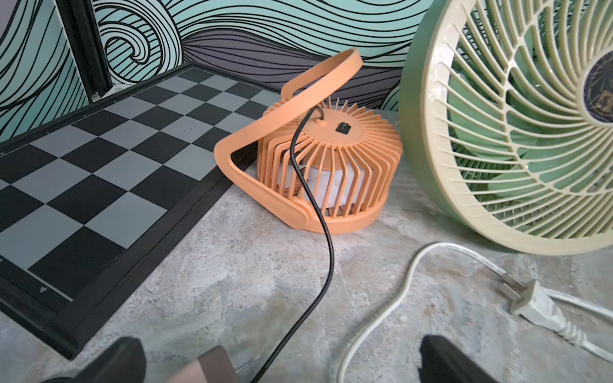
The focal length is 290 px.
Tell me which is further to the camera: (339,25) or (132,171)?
(339,25)

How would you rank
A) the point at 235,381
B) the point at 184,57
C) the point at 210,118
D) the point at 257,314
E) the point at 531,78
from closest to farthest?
the point at 235,381
the point at 257,314
the point at 531,78
the point at 210,118
the point at 184,57

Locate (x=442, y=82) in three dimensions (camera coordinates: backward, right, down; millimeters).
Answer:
(-201, 90, -69)

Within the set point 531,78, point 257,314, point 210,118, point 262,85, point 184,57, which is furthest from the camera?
point 184,57

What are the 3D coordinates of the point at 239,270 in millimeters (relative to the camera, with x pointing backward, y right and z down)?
(-203, -49, 53)

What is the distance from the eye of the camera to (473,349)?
7.62 inches

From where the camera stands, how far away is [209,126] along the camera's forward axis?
26.9cm

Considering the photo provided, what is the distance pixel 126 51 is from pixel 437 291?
1.519 ft

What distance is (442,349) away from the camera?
87 millimetres

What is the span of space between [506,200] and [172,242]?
0.806 ft

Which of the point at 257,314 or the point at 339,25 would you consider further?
the point at 339,25

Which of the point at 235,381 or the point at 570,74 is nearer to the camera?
the point at 235,381

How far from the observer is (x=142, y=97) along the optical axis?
0.964 feet

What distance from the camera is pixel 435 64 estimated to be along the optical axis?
0.198 meters

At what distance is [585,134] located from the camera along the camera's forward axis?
0.213 m

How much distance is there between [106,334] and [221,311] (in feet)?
0.219

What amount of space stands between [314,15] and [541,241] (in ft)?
1.131

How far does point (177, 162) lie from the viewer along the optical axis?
22.2cm

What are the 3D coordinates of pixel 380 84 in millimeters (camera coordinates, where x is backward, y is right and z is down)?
(-452, 111, -155)

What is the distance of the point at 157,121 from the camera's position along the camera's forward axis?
10.32 inches

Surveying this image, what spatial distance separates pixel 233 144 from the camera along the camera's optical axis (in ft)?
0.690

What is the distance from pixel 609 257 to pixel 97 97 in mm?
608

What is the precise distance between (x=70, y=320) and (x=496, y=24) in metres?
0.298
